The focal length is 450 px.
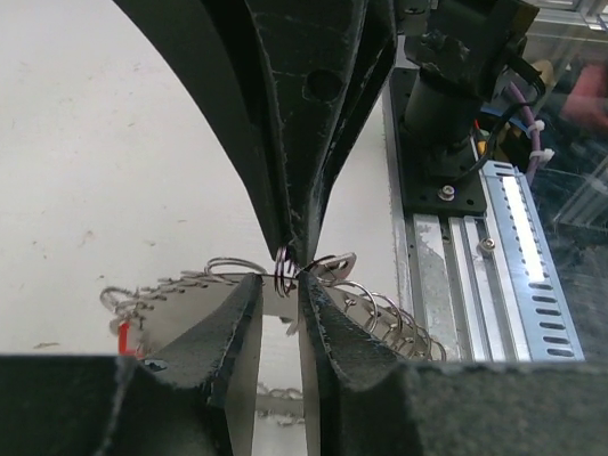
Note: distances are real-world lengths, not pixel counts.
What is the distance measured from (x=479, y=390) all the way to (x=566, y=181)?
45.2 centimetres

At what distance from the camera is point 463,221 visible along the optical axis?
38.0cm

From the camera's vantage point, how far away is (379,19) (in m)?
0.12

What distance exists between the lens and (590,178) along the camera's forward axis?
0.42 metres

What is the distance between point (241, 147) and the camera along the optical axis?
0.12 meters

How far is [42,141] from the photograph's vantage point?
0.39 meters

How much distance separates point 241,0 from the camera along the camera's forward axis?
0.09 m

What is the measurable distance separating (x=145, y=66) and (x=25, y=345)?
309 mm

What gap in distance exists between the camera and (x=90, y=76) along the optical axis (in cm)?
44.6

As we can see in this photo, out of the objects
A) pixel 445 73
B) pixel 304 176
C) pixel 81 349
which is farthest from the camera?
pixel 445 73

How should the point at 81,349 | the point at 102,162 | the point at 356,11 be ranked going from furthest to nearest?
the point at 102,162, the point at 81,349, the point at 356,11

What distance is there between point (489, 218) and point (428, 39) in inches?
6.12

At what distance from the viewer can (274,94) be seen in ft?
0.33

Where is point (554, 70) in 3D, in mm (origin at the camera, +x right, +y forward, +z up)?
(295, 536, 186)

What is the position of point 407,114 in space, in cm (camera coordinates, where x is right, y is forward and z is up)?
(9.4, 41.3, 10.4)

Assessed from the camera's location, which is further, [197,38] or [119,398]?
[197,38]

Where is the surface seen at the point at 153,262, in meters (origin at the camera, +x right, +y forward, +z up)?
(-0.111, 0.324, -0.026)

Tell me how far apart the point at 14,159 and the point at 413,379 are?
1.412 feet

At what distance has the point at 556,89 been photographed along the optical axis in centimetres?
51.1

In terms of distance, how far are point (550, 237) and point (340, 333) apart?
1.136 feet

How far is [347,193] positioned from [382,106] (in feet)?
0.42

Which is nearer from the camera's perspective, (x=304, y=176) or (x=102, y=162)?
(x=304, y=176)

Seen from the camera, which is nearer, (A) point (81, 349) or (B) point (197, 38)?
(B) point (197, 38)
